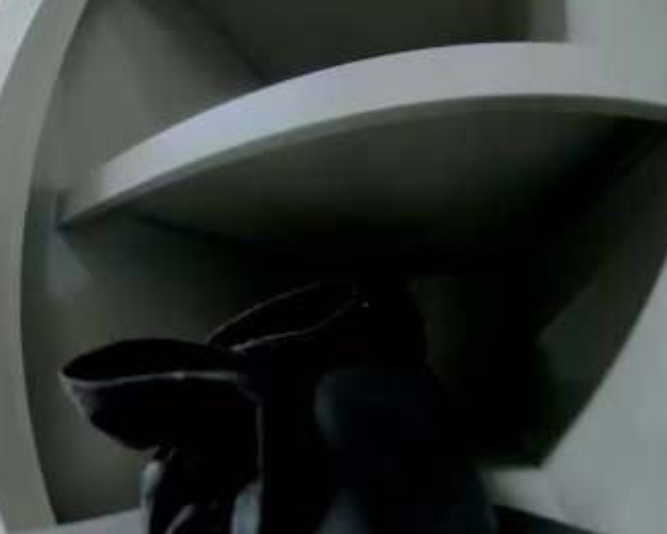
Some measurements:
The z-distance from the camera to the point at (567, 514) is 13.1 cm.
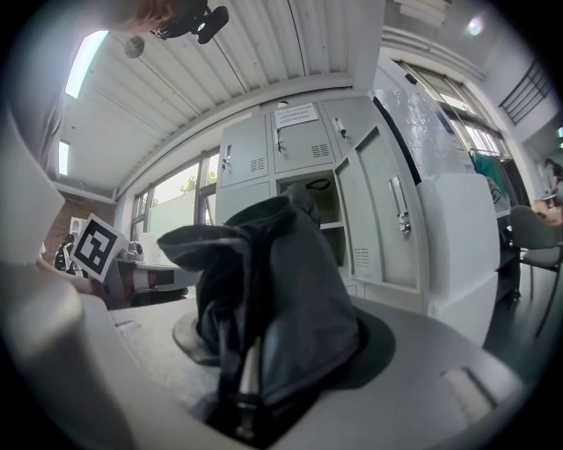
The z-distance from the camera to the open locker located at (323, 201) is 87.9 cm.
